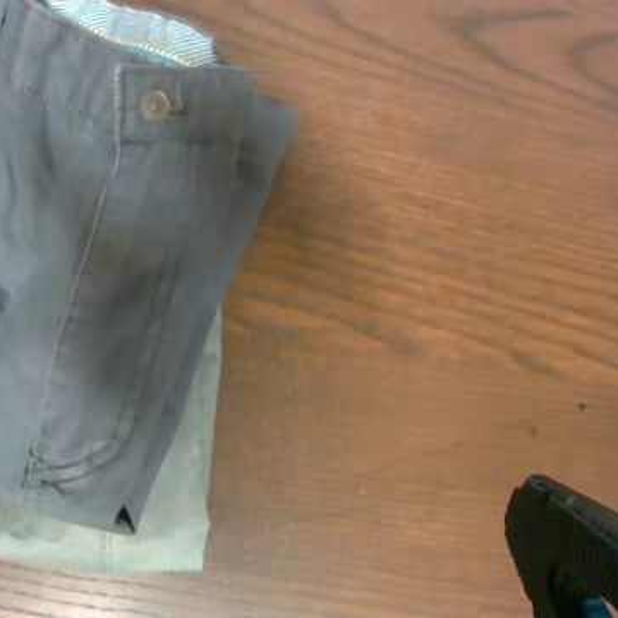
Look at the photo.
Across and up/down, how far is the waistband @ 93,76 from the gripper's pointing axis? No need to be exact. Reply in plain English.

The sideways and vertical offset from the gripper's axis to the waistband @ 93,76 is 73 millimetres to the left and 56 millimetres up.

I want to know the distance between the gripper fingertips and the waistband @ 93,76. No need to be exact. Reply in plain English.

The Euclidean distance from the gripper fingertips to the waistband @ 93,76 is 235 millimetres.

